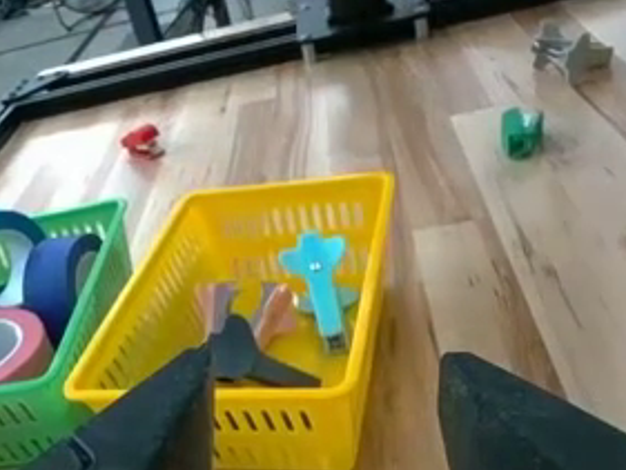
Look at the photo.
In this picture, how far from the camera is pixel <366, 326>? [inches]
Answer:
10.8 in
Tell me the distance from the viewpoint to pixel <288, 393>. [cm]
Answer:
25.5 cm
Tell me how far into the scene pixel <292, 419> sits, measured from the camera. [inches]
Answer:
10.3 in
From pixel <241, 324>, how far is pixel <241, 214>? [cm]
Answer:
9.6 cm
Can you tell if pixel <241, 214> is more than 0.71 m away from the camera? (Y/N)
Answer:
N
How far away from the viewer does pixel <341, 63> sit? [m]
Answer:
0.693 m
